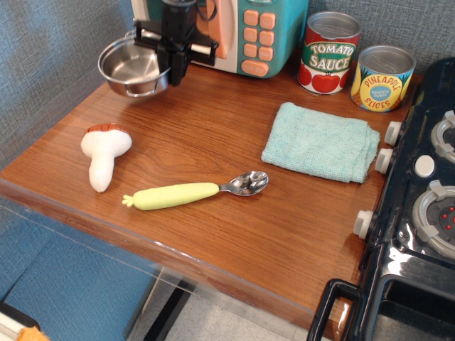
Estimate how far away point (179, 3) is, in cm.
45.3
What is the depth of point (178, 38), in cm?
48.9
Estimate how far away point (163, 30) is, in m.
0.488
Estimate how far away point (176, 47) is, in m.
0.511
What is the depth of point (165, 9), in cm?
46.8
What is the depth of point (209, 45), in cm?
49.1
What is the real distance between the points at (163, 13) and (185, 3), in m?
0.030
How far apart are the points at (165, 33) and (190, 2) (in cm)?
4.9
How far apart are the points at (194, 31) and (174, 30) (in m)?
0.031
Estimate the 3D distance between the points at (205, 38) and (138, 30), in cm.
8.0
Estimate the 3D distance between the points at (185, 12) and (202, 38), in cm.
4.2
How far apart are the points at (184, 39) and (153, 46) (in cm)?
4.6
